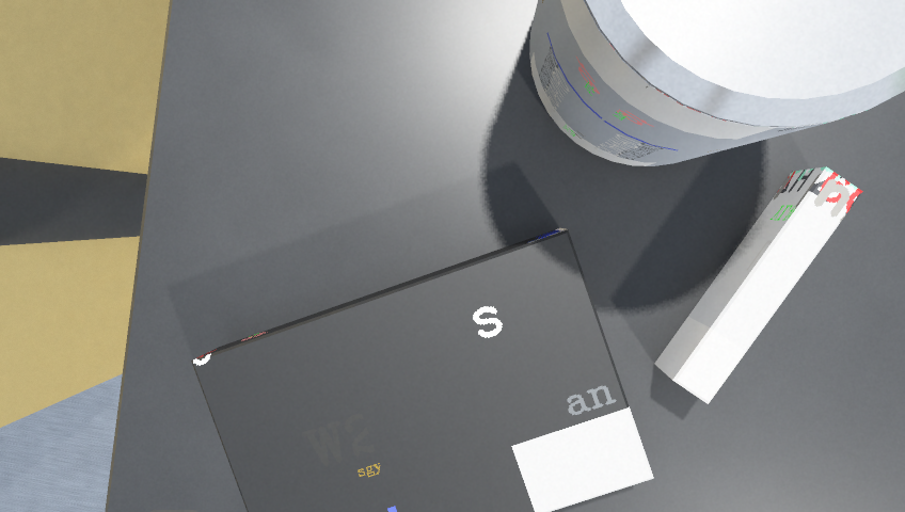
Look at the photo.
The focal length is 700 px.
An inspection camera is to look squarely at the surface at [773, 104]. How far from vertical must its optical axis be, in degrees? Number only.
44
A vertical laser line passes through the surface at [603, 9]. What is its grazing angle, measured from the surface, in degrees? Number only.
45
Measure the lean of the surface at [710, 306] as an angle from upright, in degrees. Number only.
0
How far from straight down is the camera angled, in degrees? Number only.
4
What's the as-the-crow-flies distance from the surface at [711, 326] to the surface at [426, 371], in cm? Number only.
8.5
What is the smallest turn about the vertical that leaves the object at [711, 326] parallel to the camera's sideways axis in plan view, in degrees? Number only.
56
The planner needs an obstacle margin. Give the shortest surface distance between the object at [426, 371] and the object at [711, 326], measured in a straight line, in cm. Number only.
1.4
